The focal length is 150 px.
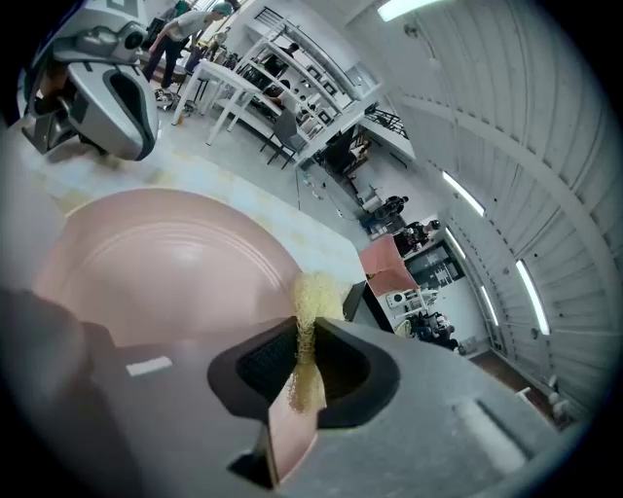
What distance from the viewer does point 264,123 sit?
240.0 cm

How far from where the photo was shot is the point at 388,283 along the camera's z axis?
1405 millimetres

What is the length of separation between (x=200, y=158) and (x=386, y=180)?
19.475ft

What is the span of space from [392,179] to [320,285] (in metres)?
5.927

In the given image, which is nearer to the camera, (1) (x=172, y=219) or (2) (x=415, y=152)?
(1) (x=172, y=219)

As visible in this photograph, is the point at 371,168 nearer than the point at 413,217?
No

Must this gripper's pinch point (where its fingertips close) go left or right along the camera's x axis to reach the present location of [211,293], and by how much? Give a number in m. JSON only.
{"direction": "left", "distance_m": 0.079}

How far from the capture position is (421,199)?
13.103ft

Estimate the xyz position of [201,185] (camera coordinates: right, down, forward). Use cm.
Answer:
(-14.3, -7.8, 16.2)

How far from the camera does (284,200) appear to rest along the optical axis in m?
1.960

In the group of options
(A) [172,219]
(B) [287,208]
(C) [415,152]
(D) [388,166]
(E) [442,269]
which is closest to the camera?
(A) [172,219]

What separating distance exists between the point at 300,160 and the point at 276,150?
609 mm

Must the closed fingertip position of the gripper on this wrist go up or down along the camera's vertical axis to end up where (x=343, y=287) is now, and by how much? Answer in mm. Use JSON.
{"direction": "down", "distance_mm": 38}

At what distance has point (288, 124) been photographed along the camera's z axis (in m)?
1.676

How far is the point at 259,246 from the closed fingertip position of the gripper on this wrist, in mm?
88

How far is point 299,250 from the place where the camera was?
0.251m

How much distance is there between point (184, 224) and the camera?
0.367ft

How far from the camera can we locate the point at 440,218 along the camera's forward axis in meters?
3.903

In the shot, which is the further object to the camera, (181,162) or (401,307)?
(401,307)

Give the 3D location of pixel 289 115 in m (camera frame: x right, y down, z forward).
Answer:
(-0.257, -1.753, 1.618)

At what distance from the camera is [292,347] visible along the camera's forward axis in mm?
90

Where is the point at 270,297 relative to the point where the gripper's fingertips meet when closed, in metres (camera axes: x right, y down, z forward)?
(-0.035, 0.006, 0.046)

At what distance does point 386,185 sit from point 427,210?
5.563 feet

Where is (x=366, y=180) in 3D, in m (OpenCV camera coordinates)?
(2.268, -2.468, 5.265)

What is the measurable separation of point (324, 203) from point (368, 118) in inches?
175.05

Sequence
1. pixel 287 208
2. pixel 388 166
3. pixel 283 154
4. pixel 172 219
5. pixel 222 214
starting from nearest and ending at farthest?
pixel 172 219, pixel 222 214, pixel 287 208, pixel 283 154, pixel 388 166

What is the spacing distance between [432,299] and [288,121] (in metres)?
4.479
